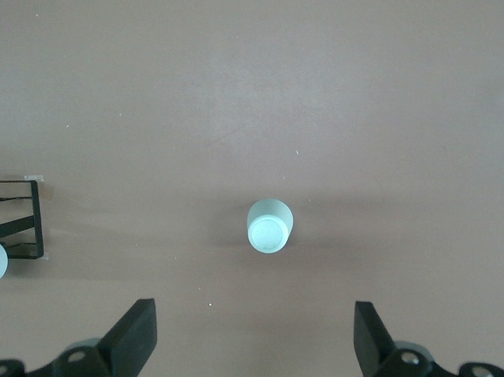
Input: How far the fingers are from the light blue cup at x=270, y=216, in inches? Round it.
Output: Around 12 in to the light blue cup at x=270, y=216.
